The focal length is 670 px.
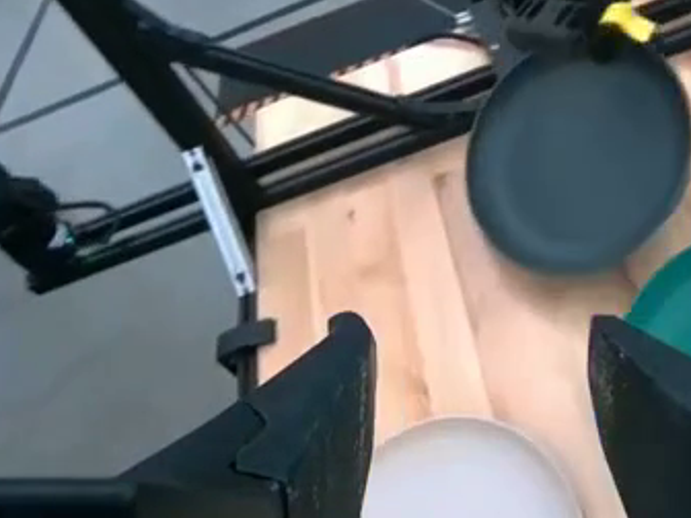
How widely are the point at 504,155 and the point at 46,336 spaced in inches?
78.87

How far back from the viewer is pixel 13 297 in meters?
2.441

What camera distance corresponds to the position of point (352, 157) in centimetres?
72.8

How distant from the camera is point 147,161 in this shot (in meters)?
2.583

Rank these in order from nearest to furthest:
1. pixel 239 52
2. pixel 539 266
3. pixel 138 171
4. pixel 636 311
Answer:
1. pixel 636 311
2. pixel 539 266
3. pixel 239 52
4. pixel 138 171

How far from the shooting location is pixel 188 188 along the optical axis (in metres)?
0.796

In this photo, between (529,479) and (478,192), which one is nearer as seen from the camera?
(529,479)

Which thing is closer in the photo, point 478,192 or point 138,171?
point 478,192

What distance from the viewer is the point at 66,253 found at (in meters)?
0.808

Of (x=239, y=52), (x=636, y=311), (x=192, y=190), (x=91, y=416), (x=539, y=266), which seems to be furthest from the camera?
(x=91, y=416)

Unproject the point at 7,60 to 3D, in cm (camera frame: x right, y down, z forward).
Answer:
(-176.0, -104.8, 368.1)

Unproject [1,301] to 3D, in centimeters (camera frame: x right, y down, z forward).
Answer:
(-116.9, 14.1, 245.3)

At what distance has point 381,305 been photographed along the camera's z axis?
1.997ft

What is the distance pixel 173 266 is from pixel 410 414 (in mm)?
1759

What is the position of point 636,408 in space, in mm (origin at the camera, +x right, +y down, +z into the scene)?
(39, 20, 85)

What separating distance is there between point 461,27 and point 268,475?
80.5cm

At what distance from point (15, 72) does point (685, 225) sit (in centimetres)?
372.9

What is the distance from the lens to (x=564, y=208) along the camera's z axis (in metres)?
0.542

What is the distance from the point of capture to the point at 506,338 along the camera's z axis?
1.757 ft

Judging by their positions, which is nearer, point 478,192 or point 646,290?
point 646,290

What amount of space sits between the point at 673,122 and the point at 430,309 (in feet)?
0.830

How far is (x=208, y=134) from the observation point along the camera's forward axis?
0.678m

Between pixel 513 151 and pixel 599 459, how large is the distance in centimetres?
26.6
